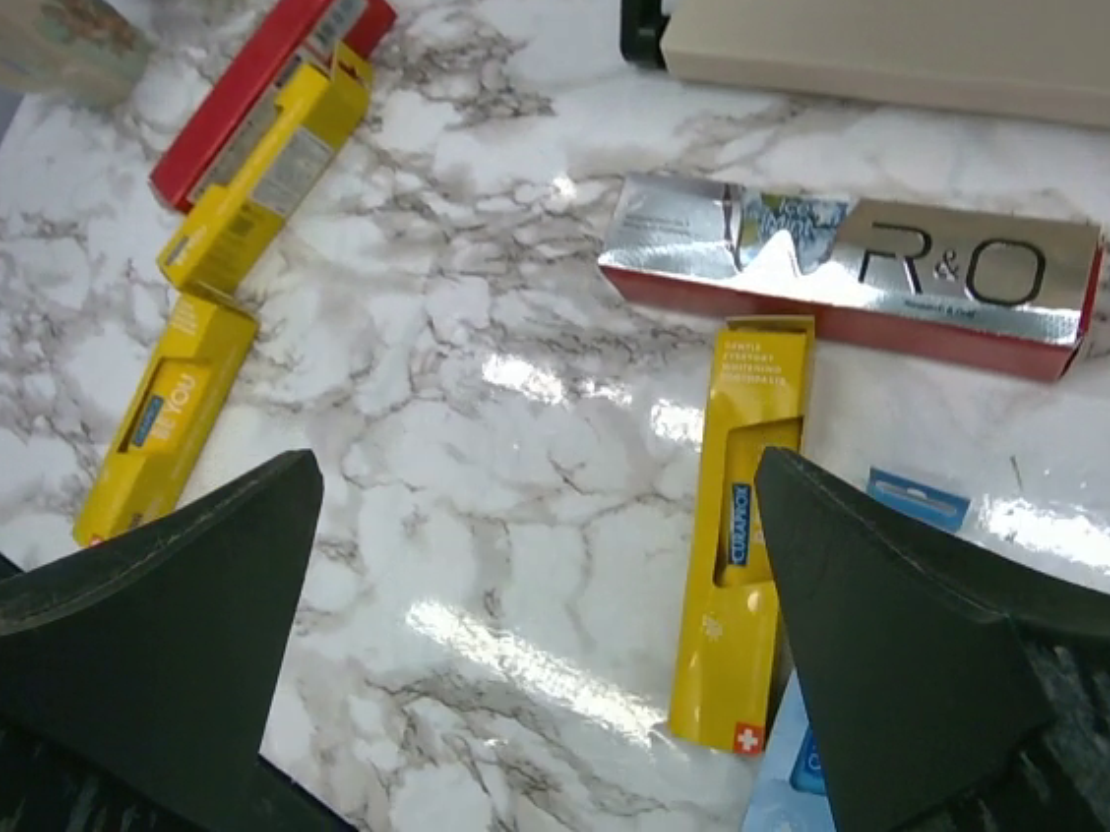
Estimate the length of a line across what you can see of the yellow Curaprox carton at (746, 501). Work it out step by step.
True span ≈ 16.7 cm
Endpoints: (717, 747), (768, 317)
Span in the image = √((768 − 717)² + (747 − 317)²) = 433 px
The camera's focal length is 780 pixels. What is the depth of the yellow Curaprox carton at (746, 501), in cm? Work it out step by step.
Distance from the camera = focal length × true span ÷ span in the image = 780 × 16.7 ÷ 433 = 30.1 cm
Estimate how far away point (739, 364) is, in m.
0.310
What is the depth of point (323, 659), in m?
0.397
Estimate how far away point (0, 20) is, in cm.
51.9
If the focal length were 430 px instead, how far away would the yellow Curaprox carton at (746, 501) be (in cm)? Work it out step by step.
Distance from the camera = focal length × true span ÷ span in the image = 430 × 16.7 ÷ 433 = 16.6 cm
